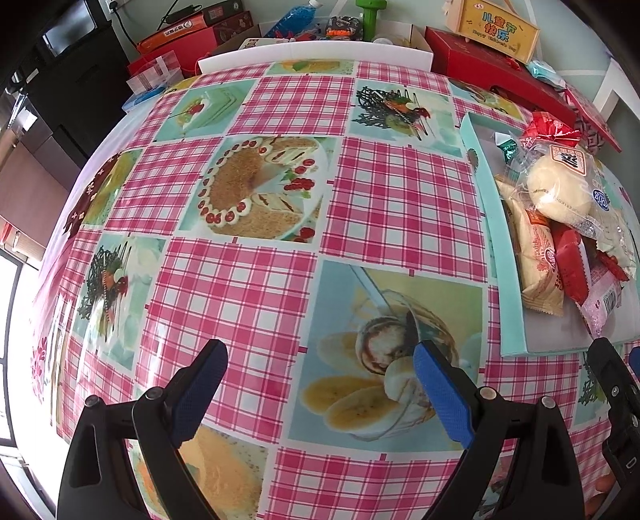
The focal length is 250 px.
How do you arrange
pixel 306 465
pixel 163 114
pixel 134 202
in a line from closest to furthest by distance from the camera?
pixel 306 465 < pixel 134 202 < pixel 163 114

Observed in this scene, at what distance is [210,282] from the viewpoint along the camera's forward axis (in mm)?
162

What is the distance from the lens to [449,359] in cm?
13.3

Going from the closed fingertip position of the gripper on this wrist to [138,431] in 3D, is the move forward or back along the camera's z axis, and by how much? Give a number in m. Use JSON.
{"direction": "back", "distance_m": 0.086}

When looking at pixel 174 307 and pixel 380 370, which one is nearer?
pixel 380 370

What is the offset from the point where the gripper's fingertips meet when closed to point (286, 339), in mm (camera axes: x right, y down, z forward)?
(-20, 5, 15)

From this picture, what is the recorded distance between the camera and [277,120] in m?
0.221

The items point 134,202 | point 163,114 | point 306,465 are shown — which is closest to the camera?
point 306,465

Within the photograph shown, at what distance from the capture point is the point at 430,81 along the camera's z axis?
8.89 inches

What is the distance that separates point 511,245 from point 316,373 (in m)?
0.150

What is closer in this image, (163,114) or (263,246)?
(263,246)

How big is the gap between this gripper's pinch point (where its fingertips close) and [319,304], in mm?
27

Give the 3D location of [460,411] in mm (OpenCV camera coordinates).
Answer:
(46, 45, 62)

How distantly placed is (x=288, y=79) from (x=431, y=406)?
371 mm

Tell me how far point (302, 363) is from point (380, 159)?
0.573 feet

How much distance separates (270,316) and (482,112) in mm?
338

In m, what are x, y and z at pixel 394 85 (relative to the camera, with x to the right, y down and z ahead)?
(0.093, -0.235, 0.227)

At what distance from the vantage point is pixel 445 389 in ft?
0.244

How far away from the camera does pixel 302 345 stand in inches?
5.66

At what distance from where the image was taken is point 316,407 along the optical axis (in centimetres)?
13.0

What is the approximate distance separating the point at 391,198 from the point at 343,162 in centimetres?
5.3

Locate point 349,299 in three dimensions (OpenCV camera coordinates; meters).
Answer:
(0.019, 0.015, 0.152)

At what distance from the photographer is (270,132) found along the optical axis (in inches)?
8.42

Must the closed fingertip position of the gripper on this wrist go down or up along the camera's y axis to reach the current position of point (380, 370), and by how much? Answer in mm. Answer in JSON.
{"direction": "down", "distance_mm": 22}

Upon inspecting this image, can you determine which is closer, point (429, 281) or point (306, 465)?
point (306, 465)

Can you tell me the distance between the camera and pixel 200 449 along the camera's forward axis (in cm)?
12.1

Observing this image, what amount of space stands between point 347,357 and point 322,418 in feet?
0.133
